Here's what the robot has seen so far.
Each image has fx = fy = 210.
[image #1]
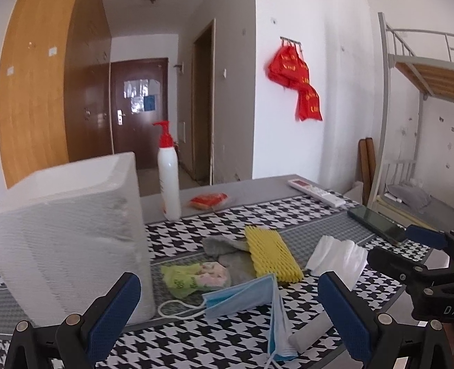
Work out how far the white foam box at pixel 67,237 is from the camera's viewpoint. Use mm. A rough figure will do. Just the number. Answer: 139
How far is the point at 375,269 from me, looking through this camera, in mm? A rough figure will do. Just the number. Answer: 128
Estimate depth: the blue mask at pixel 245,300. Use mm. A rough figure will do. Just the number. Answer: 209
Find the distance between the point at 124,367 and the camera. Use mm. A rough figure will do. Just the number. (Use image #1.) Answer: 134
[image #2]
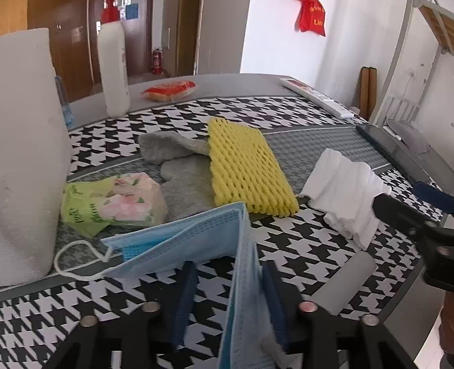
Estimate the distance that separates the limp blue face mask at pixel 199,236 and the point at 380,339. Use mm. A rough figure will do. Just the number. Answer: 99
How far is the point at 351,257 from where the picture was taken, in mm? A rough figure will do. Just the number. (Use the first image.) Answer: 291
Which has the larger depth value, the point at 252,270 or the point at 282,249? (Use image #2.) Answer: point at 282,249
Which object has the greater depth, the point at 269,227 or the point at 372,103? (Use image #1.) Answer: point at 372,103
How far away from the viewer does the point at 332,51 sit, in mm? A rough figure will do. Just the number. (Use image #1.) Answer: 1518
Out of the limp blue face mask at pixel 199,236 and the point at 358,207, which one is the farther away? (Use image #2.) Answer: point at 358,207
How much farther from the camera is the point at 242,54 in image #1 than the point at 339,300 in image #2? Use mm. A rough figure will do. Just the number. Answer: 1344
